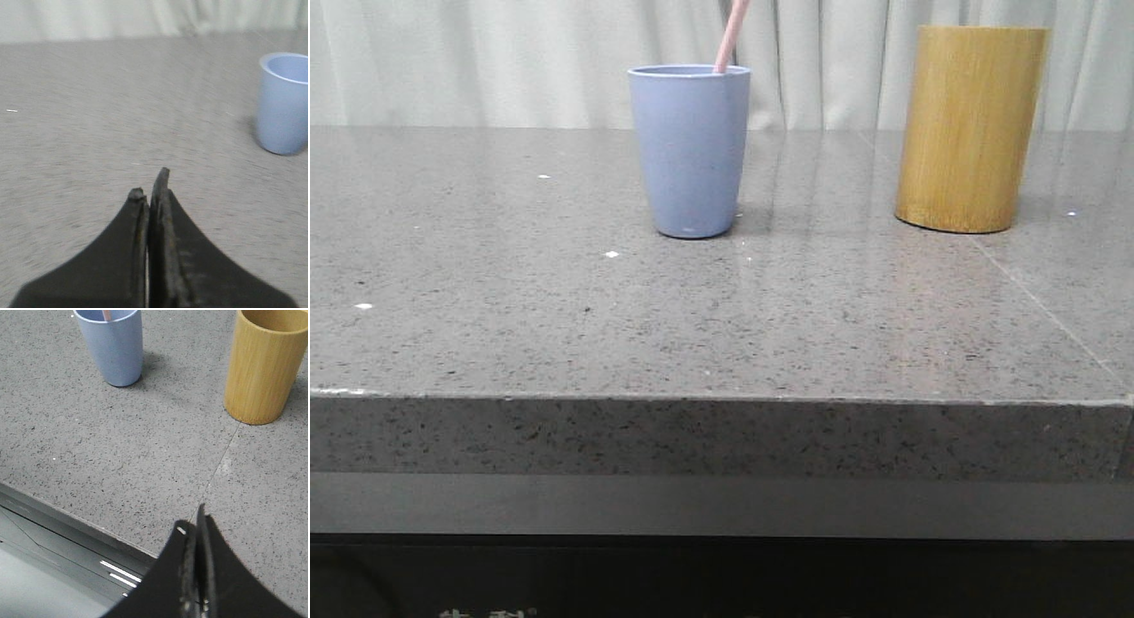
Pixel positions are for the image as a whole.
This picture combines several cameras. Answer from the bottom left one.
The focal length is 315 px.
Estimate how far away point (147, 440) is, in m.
0.391
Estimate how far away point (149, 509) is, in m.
0.335
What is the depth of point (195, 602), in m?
0.098
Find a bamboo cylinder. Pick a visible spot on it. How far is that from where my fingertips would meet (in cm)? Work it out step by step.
Where the fingertips would meet: at (197, 543), depth ≈ 11.7 cm
Bamboo cylinder: at (268, 363), depth ≈ 32.8 cm
Forward = object depth - fingertip depth = 32.8 - 11.7 = 21.1 cm
Right of the fingertips ≈ 7.9 cm
Down from the fingertips ≈ -12.7 cm
Distance = √(forward² + right² + down²) = √(21.1² + 7.9² + (-12.7)²) = 25.9 cm
